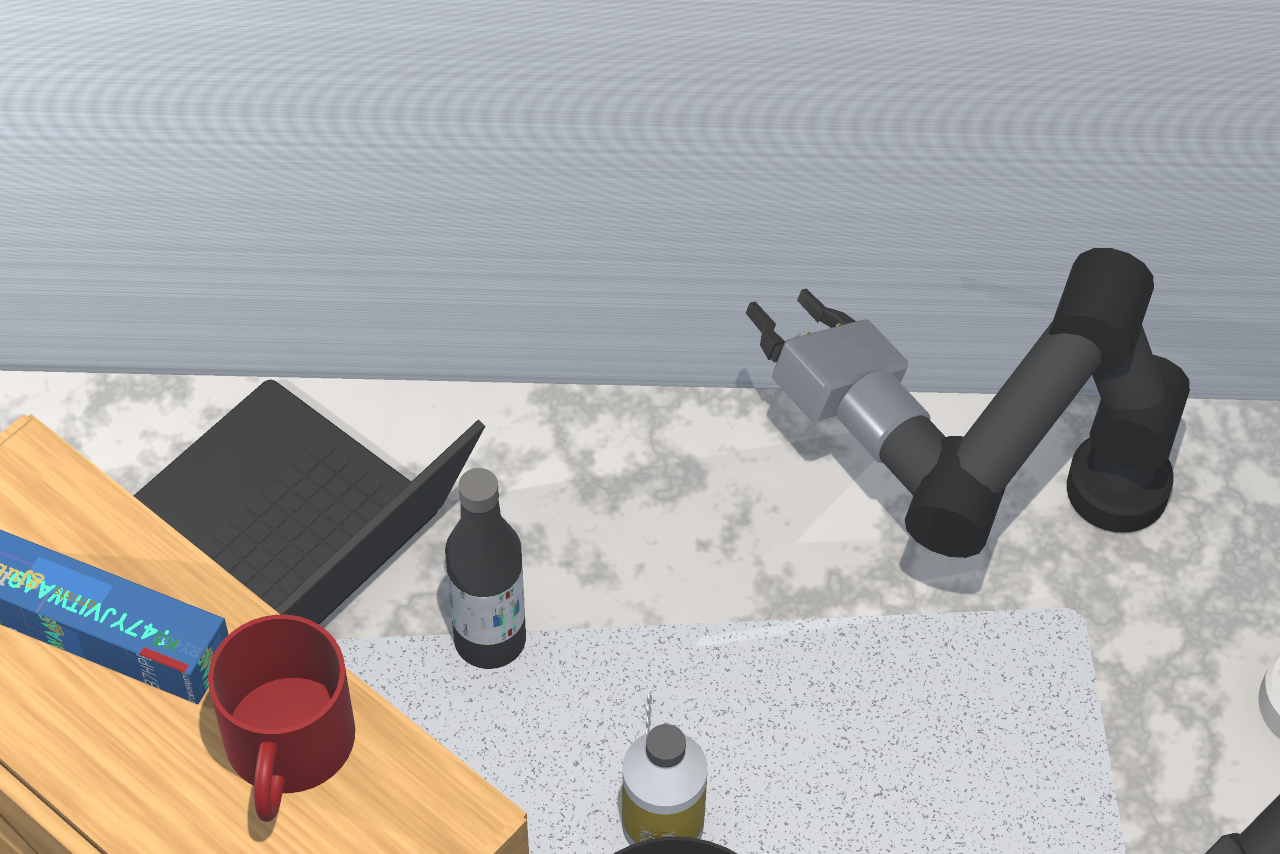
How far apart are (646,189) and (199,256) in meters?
0.410

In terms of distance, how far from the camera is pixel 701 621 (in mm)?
2182

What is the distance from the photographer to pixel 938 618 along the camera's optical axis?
218.5cm

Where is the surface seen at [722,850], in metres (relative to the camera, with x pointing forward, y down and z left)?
(2.013, 0.325, -0.063)

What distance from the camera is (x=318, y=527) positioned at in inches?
87.24

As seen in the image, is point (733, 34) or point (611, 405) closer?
point (733, 34)

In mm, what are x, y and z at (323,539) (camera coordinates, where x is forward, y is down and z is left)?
(2210, 95, 267)

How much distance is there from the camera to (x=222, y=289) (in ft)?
7.750

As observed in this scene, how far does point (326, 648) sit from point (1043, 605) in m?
0.807

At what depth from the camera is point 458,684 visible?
7.039ft

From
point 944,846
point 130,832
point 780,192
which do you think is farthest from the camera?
point 780,192

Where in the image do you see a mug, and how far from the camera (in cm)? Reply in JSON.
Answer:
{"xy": [281, 694], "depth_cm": 162.8}

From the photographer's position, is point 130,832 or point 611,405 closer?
point 130,832

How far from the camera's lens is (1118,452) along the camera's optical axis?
7.062 ft

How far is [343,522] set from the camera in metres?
2.220

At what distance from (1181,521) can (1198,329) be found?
0.222m

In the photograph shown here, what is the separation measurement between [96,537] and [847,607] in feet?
2.383

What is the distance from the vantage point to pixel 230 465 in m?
2.252
